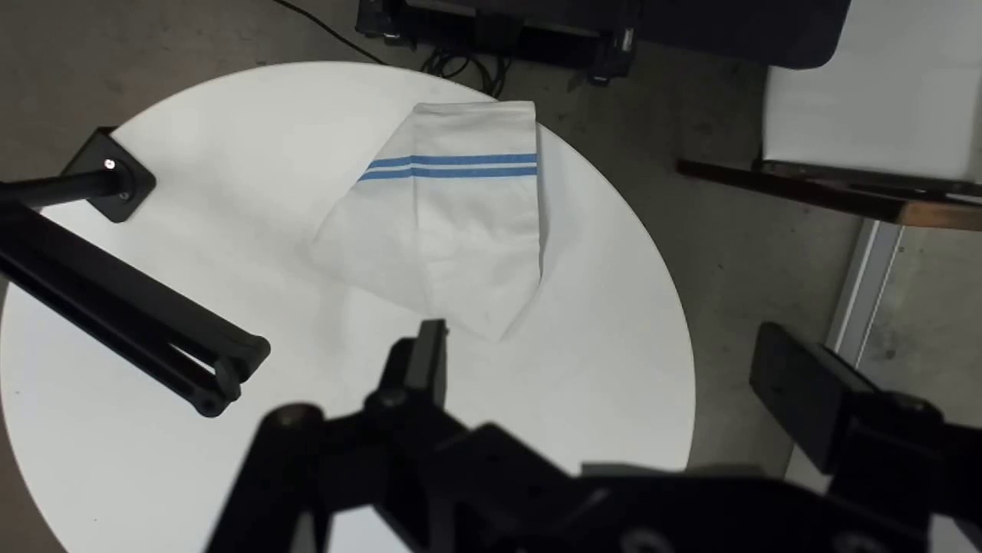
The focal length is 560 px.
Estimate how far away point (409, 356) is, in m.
0.137
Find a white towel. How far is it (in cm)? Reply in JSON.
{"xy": [476, 222], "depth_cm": 61.4}
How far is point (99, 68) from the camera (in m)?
1.359
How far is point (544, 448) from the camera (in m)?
0.736
